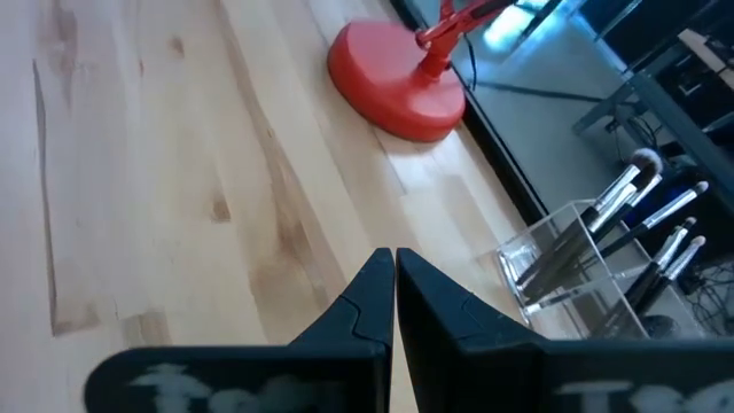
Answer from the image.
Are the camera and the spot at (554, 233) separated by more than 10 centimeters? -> Yes
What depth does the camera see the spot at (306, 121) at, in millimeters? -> Close to 300 millimeters.
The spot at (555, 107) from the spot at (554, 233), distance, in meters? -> Looks like 2.911 meters.
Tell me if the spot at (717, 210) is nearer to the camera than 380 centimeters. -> Yes
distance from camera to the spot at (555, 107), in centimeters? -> I'd say 278.0 centimeters.
